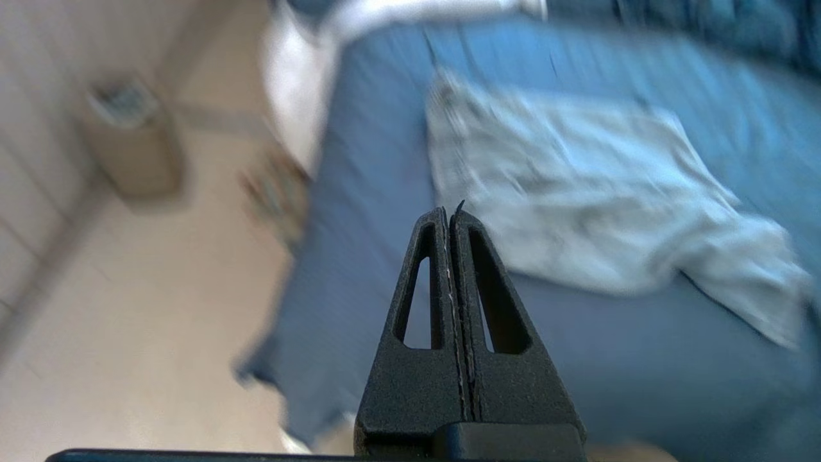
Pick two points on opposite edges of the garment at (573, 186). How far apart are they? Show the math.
Physical size ≈ 53.5 cm
Edge pixels: (429, 146), (790, 246)
Size in pixels = √((790 - 429)² + (246 - 146)²) = 375 px
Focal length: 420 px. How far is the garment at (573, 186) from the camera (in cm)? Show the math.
Depth = focal length × physical size / size in pixels = 420 × 53.5 / 375 = 59.9 cm
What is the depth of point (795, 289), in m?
0.568
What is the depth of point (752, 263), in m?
0.564
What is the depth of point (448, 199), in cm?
56.5
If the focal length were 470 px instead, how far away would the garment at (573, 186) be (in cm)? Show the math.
Depth = focal length × physical size / size in pixels = 470 × 53.5 / 375 = 67.1 cm
